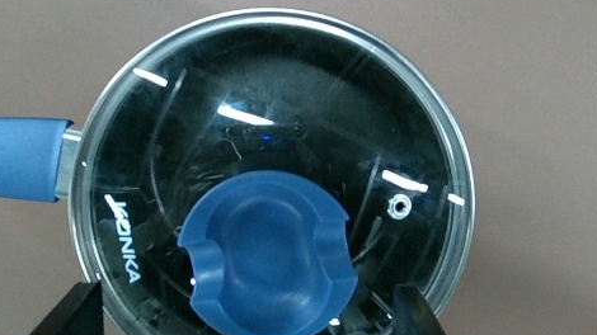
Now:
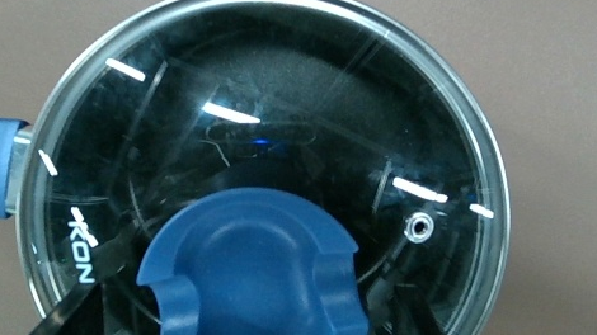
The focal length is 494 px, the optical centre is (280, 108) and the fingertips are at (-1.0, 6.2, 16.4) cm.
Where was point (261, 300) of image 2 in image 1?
[273, 260]
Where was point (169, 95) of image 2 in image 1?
[197, 99]
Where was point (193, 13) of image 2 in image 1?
[216, 32]
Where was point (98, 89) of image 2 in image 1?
[136, 94]
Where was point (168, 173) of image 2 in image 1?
[193, 163]
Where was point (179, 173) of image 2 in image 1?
[203, 163]
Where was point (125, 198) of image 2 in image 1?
[151, 190]
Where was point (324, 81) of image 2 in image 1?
[322, 87]
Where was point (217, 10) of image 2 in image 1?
[236, 30]
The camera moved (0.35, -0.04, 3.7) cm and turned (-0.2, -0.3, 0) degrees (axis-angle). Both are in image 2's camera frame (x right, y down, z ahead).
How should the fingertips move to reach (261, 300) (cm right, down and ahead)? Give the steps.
Match in image 1: (273, 260)
Lens distortion: small
Without the rotation = (273, 260) rotated by (0.2, 0.3, 0) degrees = (276, 258)
Parallax in y = 258 - 300 = -42 px
Pixels from centre = 258 - 108 = 150 px
Depth = (focal length * move down - pixels from centre * move ahead) / parallax = (494 * (-0.04) - 150 * 3.7) / (-42) = (-19.76 - 555) / (-42) = -574.76 / (-42) = 13.7 cm
Right of the camera = (x - centre x) * depth / focal length = (261 - 280) * 13.7 / 494 = -0.5 cm
Down from the camera = (y - centre y) * depth / focal length = (300 - 108) * 13.7 / 494 = 5.3 cm
From the fingertips = (right, down, depth) - fingertips = (-0.5, 5.3, 13.7) - (-1.0, 6.2, 16.4) = (0.5, -0.9, -2.7) cm
Would the fingertips close on that exact spot? maybe
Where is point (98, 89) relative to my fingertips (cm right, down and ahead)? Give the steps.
Match in image 1: (136, 94)
Lens distortion: small
Without the rotation = (136, 94) rotated by (0.2, 0.3, 0) degrees = (139, 92)
Parallax in x = 139 - 98 = 41 px
Pixels from centre = 139 - 280 = -141 px
Depth = (focal length * move right - pixels from centre * move ahead) / parallax = (494 * 0.35 - (-141) * 3.7) / 41 = (172.9 - (-521.7)) / 41 = 694.6 / 41 = 16.9 cm
Right of the camera = (x - centre x) * depth / focal length = (98 - 280) * 16.9 / 494 = -6.2 cm
Down from the camera = (y - centre y) * depth / focal length = (89 - 108) * 16.9 / 494 = -0.6 cm
From the fingertips = (right, down, depth) - fingertips = (-6.2, -0.6, 16.9) - (-1.0, 6.2, 16.4) = (-5.2, -6.8, 0.5) cm
Would the fingertips close on that exact spot? no
